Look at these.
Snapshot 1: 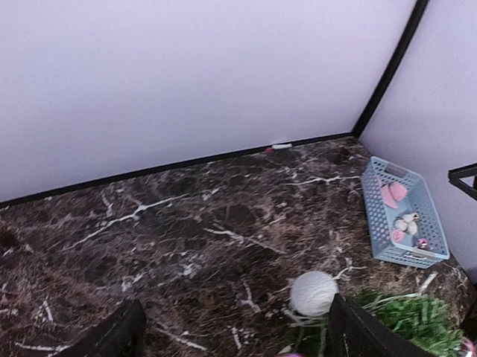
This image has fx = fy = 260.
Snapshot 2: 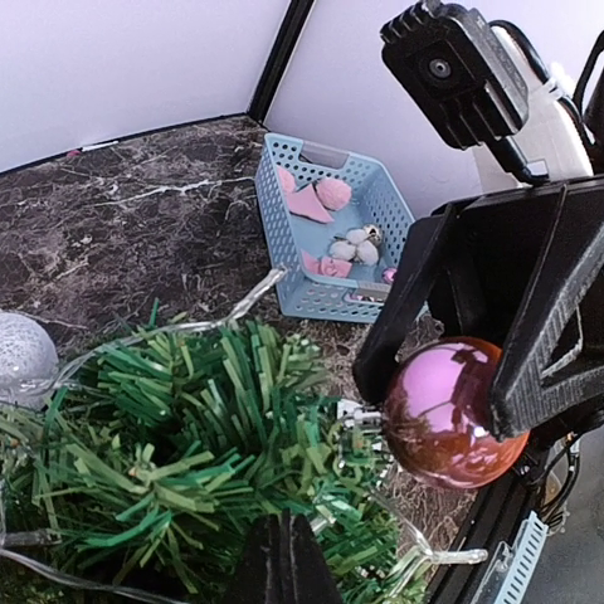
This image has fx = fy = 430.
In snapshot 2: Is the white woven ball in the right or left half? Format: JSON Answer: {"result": "left"}
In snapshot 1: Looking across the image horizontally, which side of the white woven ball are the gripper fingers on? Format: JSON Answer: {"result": "left"}
